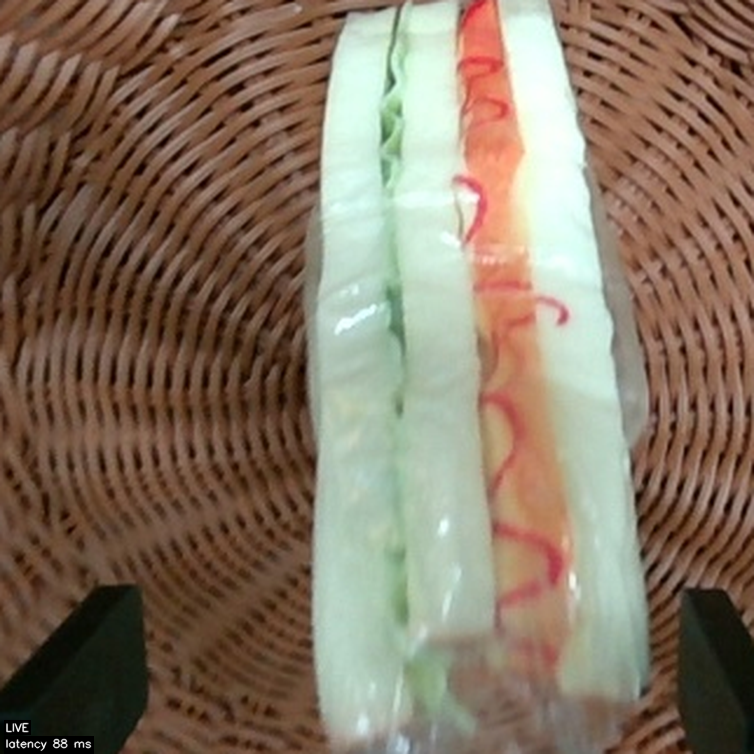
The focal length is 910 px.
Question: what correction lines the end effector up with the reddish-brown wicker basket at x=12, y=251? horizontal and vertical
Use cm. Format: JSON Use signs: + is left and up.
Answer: {"left_cm": 10.6, "up_cm": 5.6}

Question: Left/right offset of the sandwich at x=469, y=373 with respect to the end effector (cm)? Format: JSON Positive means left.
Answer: {"left_cm": -0.9}

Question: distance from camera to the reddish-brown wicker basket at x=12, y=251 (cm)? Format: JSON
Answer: {"answer_cm": 22.5}

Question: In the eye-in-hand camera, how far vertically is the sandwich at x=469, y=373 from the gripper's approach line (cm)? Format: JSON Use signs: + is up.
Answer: {"up_cm": 4.5}

